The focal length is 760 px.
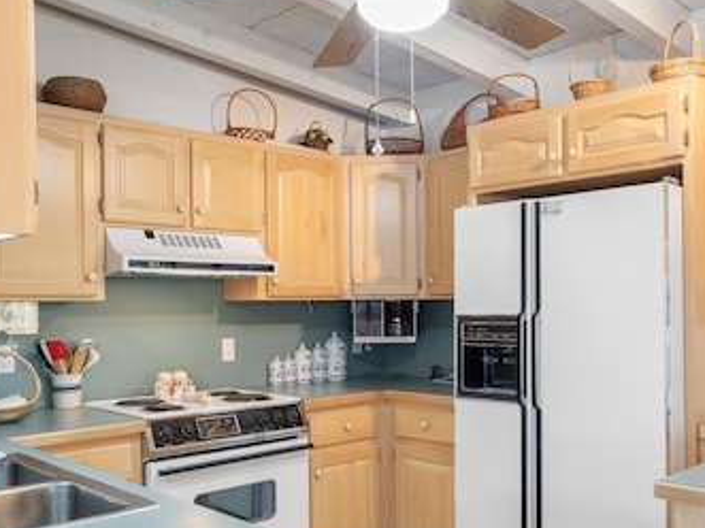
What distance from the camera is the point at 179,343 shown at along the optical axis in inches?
147

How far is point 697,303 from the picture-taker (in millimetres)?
2698

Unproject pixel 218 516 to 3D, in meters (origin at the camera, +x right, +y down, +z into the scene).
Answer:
(-0.28, 0.52, 1.53)

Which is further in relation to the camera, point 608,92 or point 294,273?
point 294,273

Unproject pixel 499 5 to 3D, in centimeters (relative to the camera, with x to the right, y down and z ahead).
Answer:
(44, -77, 233)

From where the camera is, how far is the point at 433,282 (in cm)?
398

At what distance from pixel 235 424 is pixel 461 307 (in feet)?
3.48

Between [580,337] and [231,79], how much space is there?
7.41ft

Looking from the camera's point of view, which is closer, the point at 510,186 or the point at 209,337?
the point at 510,186

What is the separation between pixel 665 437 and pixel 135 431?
75.6 inches

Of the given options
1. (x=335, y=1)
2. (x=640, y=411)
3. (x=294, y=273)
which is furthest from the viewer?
(x=294, y=273)

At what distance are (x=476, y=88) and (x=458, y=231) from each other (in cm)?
152

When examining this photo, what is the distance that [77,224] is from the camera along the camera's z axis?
3083 mm

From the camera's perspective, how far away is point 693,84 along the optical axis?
9.10ft

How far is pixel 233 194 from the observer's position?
11.7 feet

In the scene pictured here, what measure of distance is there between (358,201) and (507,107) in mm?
1002

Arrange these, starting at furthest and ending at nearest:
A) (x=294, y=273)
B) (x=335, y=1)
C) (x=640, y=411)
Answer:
(x=294, y=273) → (x=335, y=1) → (x=640, y=411)

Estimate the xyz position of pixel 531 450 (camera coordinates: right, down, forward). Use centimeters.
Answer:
(69, 72, 288)

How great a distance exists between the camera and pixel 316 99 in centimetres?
437

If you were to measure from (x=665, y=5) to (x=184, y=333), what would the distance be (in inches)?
103

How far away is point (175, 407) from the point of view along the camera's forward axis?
3.20 meters

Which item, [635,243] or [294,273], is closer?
[635,243]

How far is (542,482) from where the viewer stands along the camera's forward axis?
2864mm
